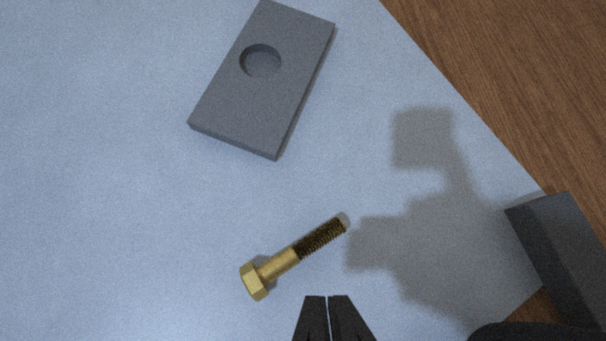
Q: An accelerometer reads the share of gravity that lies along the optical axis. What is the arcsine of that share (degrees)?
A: 71 deg
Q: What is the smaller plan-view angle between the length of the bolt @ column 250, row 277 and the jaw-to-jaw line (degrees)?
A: 32 deg
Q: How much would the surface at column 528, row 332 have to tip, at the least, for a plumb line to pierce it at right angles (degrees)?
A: 86 deg
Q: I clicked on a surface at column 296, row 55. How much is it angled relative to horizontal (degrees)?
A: 0 deg
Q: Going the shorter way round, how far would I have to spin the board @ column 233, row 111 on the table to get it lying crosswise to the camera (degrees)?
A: 69 deg
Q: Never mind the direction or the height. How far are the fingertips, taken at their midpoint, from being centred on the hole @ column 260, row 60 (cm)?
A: 15.5 cm
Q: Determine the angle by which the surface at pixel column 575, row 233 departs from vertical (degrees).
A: 90 deg
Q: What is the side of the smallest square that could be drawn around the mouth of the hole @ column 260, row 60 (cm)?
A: 3.1 cm
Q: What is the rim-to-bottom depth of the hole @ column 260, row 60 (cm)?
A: 0.8 cm
